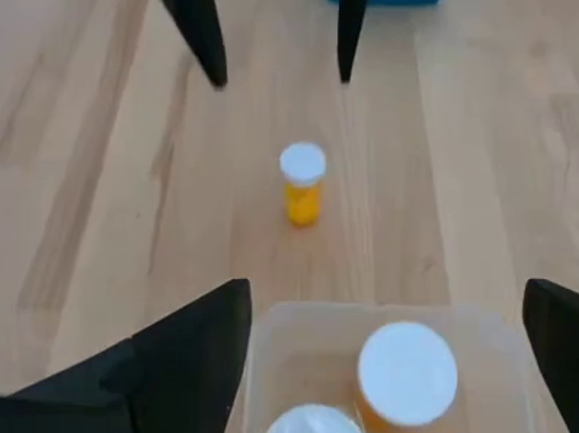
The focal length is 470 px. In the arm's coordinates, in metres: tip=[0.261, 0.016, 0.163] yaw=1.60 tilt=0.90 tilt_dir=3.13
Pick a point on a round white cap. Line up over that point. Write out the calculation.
Round white cap: pixel (408, 372)
Where the gripper would land: (354, 387)
Gap right in the picture ≈ 0.024 m
Gap up in the picture ≈ 0.006 m
Picture right, in the arm's axes = (cos(yaw), sin(yaw)) = (cos(1.60), sin(1.60)) = (-0.029, 1.000)
Picture up, in the arm's axes = (-sin(yaw), cos(yaw)) = (-1.000, -0.029)
Move = gap right × picture right + gap up × picture up = 0.024 × (-0.029, 1.000) + 0.006 × (-1.000, -0.029) = (-0.007, 0.024) m
Target = tip + move = (0.261, 0.016) + (-0.007, 0.024) = (0.254, 0.040) m
Distance to move = √((-0.007)² + 0.024²) = 0.025 m
Lined up before moving (within 0.02 m)? 0.025 ≥ 0.02, so no
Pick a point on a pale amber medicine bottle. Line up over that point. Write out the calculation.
Pale amber medicine bottle: pixel (301, 156)
Where the gripper would land: (354, 387)
Gap right in the picture ≈ -0.027 m
Gap up in the picture ≈ 0.125 m
Picture right, in the arm's axes = (cos(yaw), sin(yaw)) = (cos(1.60), sin(1.60)) = (-0.029, 1.000)
Picture up, in the arm's axes = (-sin(yaw), cos(yaw)) = (-1.000, -0.029)
Move = gap right × picture right + gap up × picture up = -0.027 × (-0.029, 1.000) + 0.125 × (-1.000, -0.029) = (-0.124, -0.031) m
Target = tip + move = (0.261, 0.016) + (-0.124, -0.031) = (0.137, -0.015) m
Distance to move = √((-0.124)² + (-0.031)²) = 0.128 m
Lined up before moving (within 0.02 m)? 0.128 ≥ 0.02, so no
